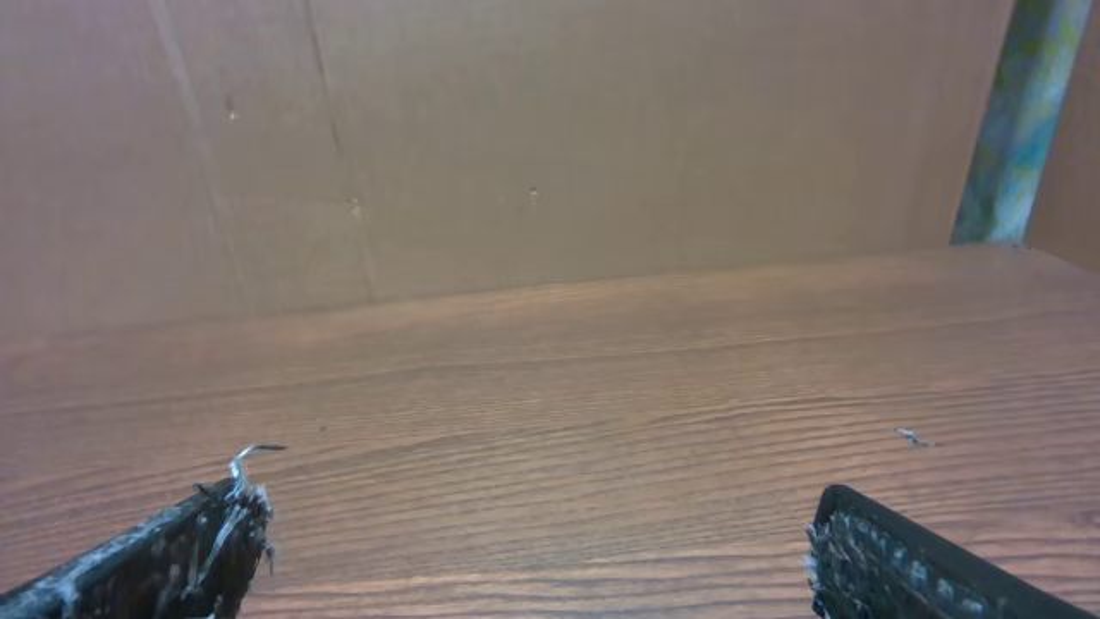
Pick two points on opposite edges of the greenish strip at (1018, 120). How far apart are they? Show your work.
Actual span ≈ 7.4 cm
Endpoints: (986, 111), (1055, 132)
Span in the image = √((1055 − 986)² + (132 − 111)²) = 72 px
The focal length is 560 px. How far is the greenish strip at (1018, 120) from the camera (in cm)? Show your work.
Depth = focal length × actual span / span in the image = 560 × 7.4 / 72 = 57.6 cm
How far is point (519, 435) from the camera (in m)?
0.400
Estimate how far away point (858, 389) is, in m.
0.409
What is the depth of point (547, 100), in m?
0.556
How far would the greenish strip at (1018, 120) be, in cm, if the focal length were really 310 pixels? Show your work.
Depth = focal length × actual span / span in the image = 310 × 7.4 / 72 = 31.9 cm
